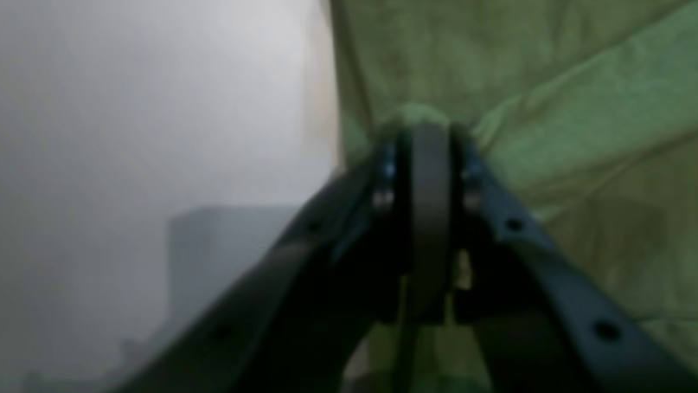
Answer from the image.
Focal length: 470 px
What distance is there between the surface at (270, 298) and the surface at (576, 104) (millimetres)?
99 millimetres
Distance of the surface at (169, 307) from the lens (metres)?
0.16 metres
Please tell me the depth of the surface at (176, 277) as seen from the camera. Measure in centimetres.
16 centimetres
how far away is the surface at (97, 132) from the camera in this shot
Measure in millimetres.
157 millimetres
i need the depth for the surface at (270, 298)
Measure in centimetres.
7 centimetres
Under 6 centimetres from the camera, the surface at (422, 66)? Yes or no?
no
